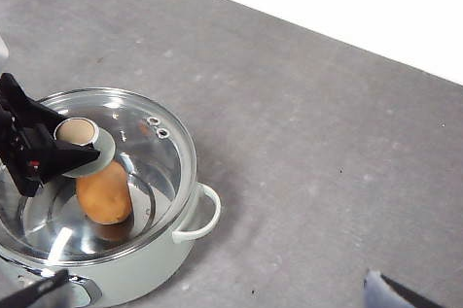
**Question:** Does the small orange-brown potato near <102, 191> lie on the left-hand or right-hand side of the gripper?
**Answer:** left

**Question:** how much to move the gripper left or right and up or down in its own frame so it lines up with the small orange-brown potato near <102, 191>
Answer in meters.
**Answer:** left: 0.134, down: 0.106

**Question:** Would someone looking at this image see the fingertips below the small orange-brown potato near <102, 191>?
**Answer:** yes

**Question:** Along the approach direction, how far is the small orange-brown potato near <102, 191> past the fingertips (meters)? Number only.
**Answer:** 0.357

